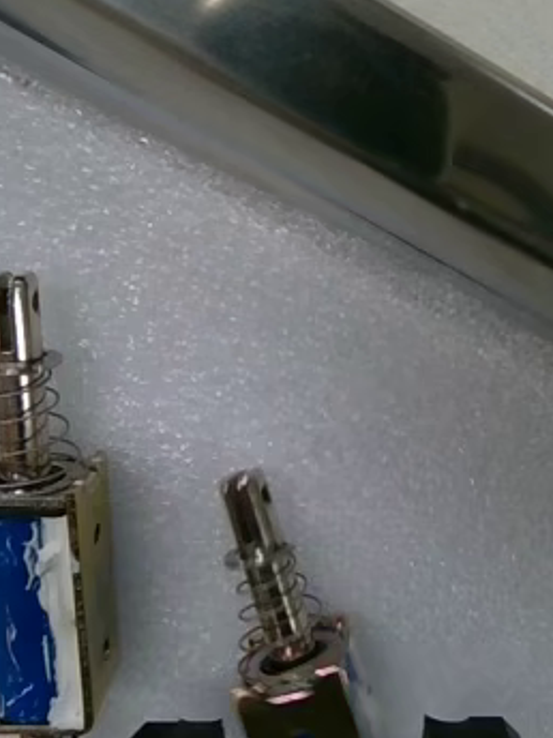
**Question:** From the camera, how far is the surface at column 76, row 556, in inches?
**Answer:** Roughly 3.7 inches

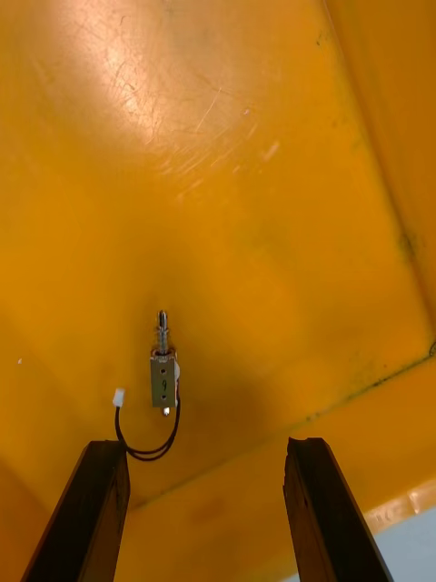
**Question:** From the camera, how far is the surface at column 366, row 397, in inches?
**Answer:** Roughly 8.9 inches

